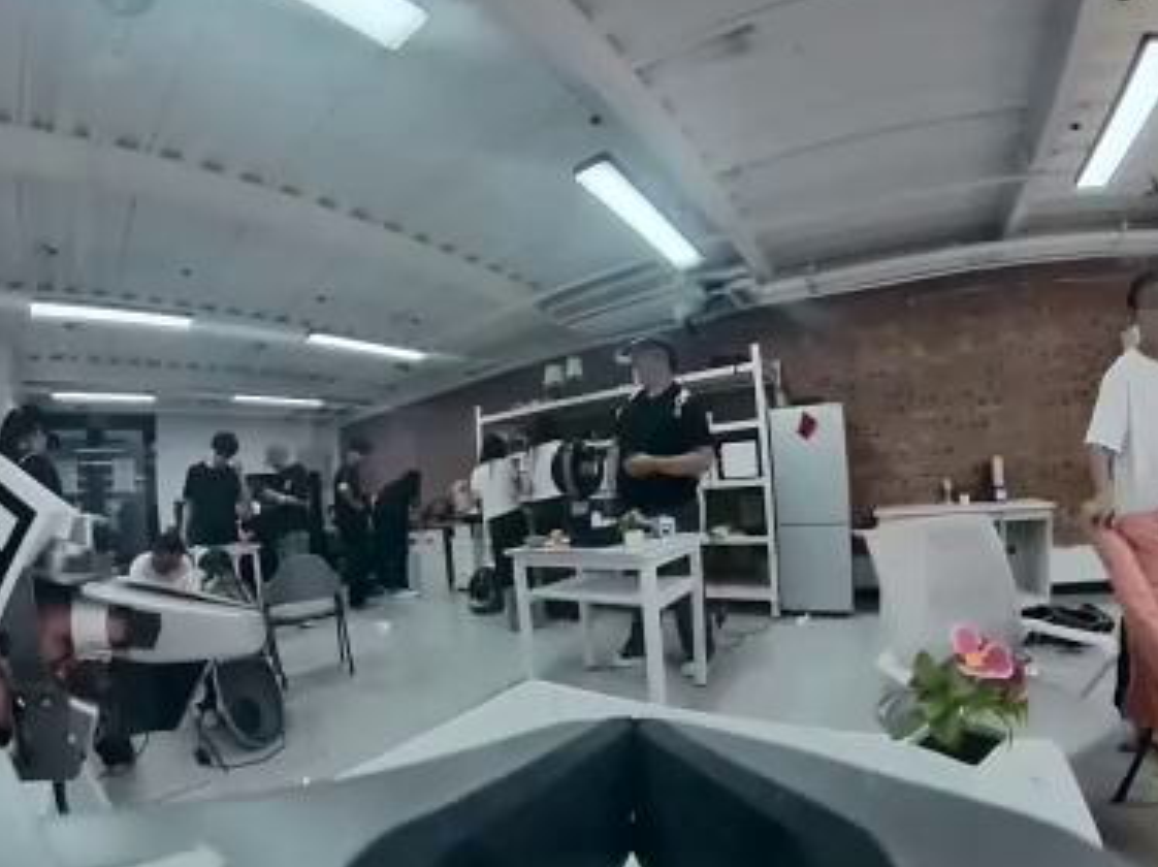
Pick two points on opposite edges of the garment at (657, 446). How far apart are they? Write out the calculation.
Real span ≈ 40.4 cm
Opposite edges: (618, 442), (695, 451)
Apparent span = √((695 - 618)² + (451 - 442)²) = 78 px
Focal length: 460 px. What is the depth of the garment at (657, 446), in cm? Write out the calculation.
Distance from the camera = focal length · real span / apparent span = 460 · 40.4 / 78 = 238.3 cm
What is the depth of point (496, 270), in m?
3.566
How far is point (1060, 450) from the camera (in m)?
2.789
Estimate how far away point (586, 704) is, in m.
0.603
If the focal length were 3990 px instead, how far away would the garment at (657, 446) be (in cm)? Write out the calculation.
Distance from the camera = focal length · real span / apparent span = 3990 · 40.4 / 78 = 2066.6 cm
